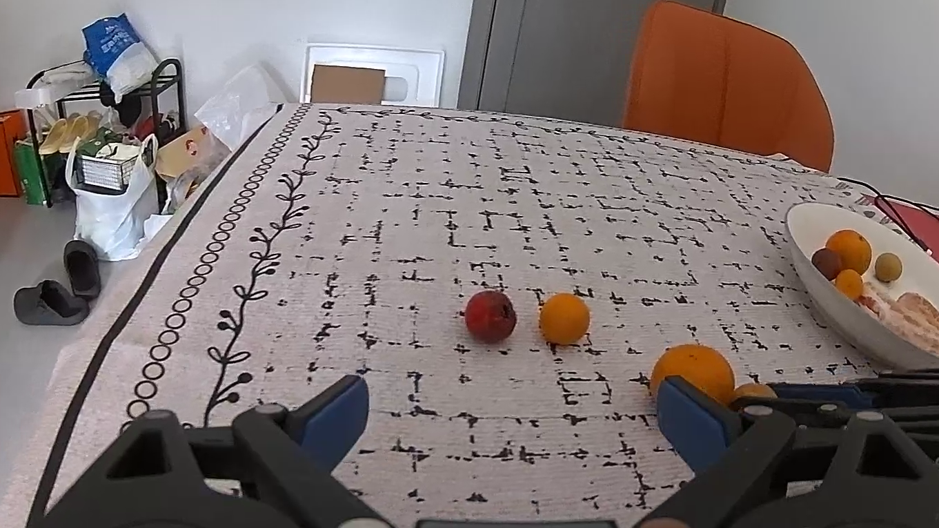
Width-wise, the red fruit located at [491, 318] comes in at 2.3 centimeters.
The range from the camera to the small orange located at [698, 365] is 20.8 centimeters.
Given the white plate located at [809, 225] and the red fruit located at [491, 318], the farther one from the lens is the white plate.
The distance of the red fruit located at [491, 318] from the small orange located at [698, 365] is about 9.4 centimeters.
